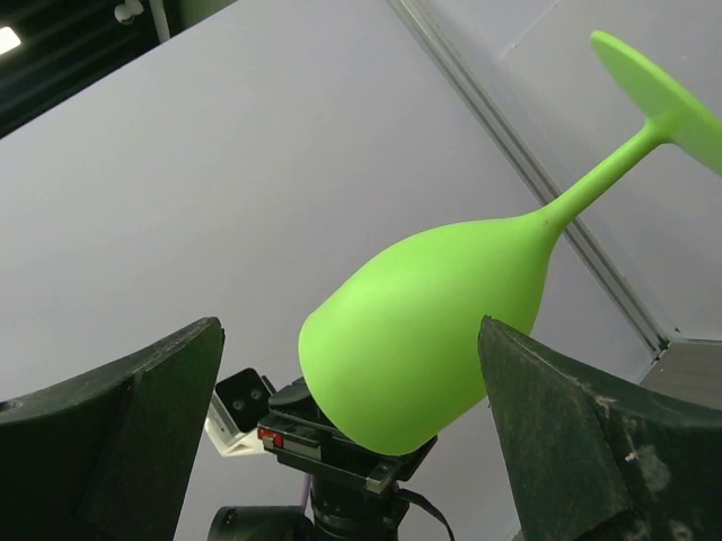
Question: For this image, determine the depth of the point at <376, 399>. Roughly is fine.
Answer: The camera is 7in from the point at <376, 399>.

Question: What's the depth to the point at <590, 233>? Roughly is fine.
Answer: The camera is 32in from the point at <590, 233>.

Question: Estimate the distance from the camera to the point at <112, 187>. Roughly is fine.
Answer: I'd say 25in.

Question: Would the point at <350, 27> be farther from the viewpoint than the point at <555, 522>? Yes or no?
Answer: yes

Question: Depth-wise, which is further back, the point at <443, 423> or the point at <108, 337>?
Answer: The point at <108, 337>.

